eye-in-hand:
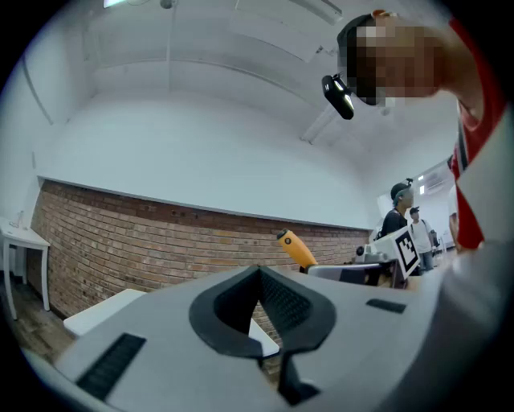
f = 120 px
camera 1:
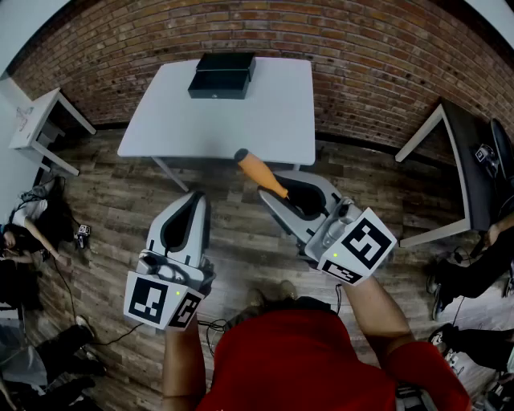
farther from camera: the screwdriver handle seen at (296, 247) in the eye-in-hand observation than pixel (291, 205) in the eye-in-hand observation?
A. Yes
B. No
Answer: B
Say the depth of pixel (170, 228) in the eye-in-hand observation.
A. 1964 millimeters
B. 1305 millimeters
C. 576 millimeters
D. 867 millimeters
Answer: D
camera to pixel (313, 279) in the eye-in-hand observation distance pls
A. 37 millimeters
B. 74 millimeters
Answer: B
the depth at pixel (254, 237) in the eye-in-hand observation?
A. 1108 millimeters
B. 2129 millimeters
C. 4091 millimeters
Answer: A
